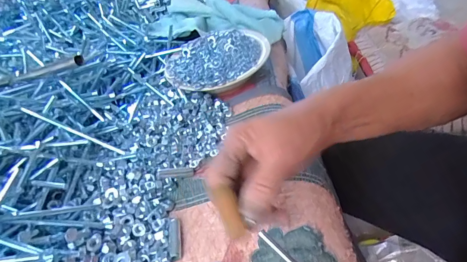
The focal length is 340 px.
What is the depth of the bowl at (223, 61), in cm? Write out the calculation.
Edges: (169, 82), (267, 40)
Actual size ~ 17.9 cm
Size in pixels = sqrt((267 - 169)**2 + (82 - 40)**2) = 107 px
Depth = focal length * actual size / size in pixels = 340 * 17.9 / 107 = 56.9 cm
